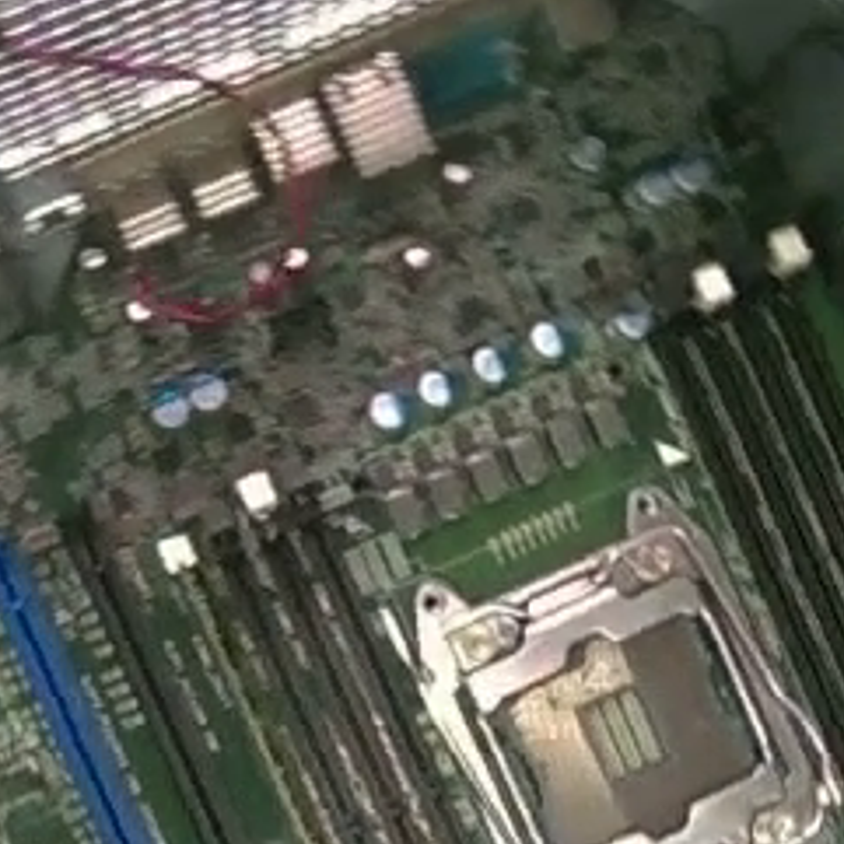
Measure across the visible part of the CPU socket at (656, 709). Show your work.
Real span ≈ 7.7 cm
Edges: (487, 802), (770, 648)
Apparent span = sqrt((770 - 487)^2 + (802 - 648)^2) = 322 px
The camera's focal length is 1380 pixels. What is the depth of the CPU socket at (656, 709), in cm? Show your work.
Distance from the camera = focal length * real span / apparent span = 1380 * 7.7 / 322 = 33.0 cm
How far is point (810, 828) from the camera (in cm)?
32.9
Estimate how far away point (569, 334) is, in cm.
33.0
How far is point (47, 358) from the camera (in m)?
0.325
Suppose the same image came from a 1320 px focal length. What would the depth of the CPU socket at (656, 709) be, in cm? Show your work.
Distance from the camera = focal length * real span / apparent span = 1320 * 7.7 / 322 = 31.6 cm
